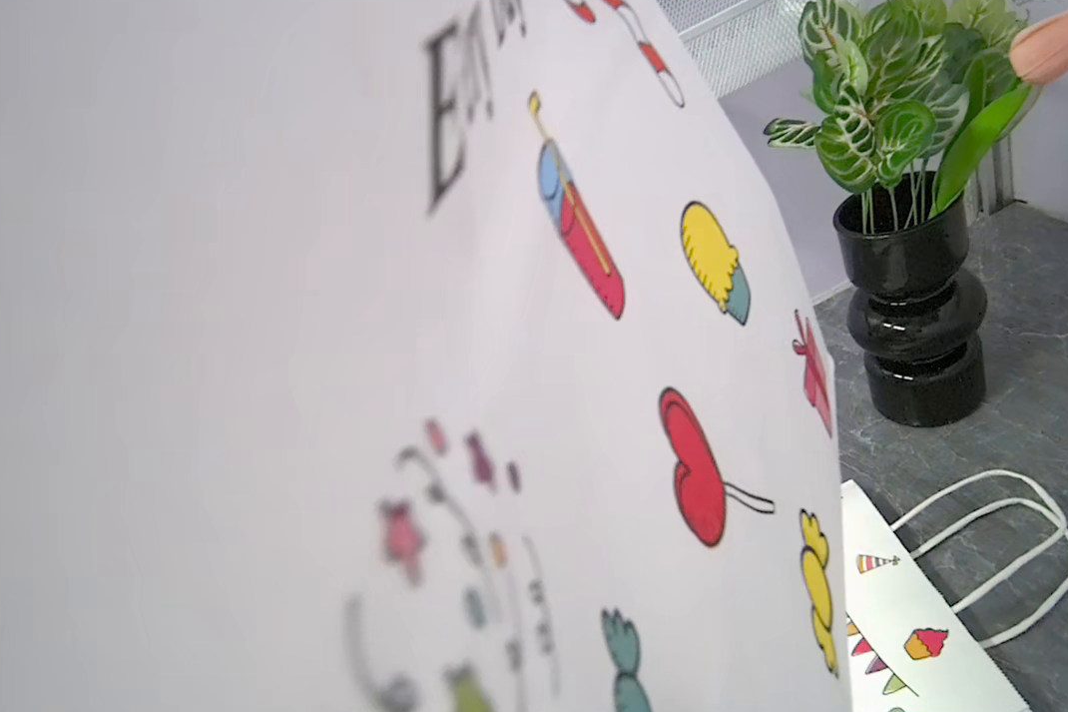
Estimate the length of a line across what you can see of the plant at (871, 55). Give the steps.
Physical size ≈ 15.6 cm
Edges: (811, 0), (983, 156)
Size in pixels = sqrt((983 - 811)^2 + (156 - 0)^2) = 232 px
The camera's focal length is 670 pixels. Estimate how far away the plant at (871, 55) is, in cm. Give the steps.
Distance from the camera = focal length * physical size / size in pixels = 670 * 15.6 / 232 = 45.1 cm
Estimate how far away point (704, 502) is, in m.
0.12
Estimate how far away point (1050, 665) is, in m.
0.40
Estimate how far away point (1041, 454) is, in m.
0.51
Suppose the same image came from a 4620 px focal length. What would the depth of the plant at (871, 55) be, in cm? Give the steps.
Distance from the camera = focal length * physical size / size in pixels = 4620 * 15.6 / 232 = 310.7 cm
